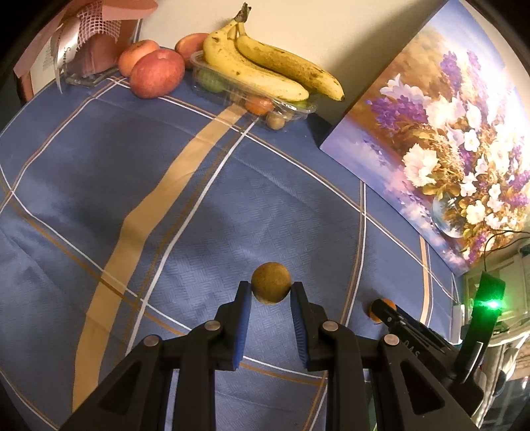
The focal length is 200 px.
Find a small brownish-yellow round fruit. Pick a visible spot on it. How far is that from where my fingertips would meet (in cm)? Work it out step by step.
Where the fingertips would meet: at (267, 286), depth ≈ 13.1 cm
Small brownish-yellow round fruit: at (271, 286), depth ≈ 11.5 cm
Ahead = object depth - fingertip depth = 11.5 - 13.1 = -1.6 cm
Right of the fingertips ≈ 0.2 cm
Down from the fingertips ≈ -0.4 cm
Total distance = sqrt(ahead^2 + right^2 + down^2) = sqrt((-1.6)^2 + 0.2^2 + (-0.4)^2) = 1.7 cm
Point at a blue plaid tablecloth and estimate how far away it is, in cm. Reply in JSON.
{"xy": [138, 199], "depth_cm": 15.6}
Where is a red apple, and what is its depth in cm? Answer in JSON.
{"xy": [156, 74], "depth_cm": 16.1}
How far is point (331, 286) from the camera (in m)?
0.209
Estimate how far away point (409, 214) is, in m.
0.321
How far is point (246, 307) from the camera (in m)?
0.097
